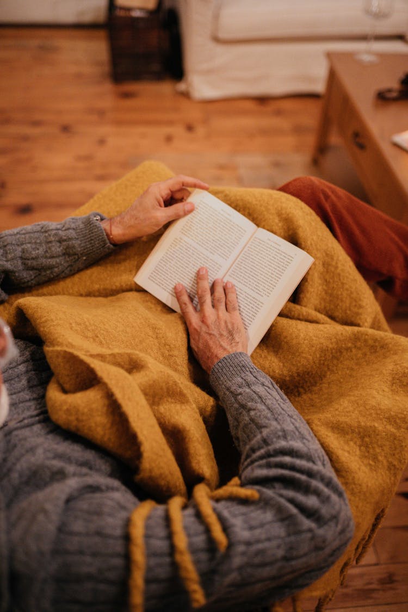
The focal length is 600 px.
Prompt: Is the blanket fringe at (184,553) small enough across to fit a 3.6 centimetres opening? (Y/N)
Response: Y

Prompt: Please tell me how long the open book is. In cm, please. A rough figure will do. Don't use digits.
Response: twenty-five centimetres

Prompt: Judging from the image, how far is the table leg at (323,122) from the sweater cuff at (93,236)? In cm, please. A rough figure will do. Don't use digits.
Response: one hundred eleven centimetres

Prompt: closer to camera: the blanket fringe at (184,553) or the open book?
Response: the blanket fringe

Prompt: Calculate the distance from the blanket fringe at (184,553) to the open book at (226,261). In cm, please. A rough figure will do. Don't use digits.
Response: forty-nine centimetres

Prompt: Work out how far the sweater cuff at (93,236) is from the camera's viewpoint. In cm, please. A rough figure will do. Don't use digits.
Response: one hundred one centimetres

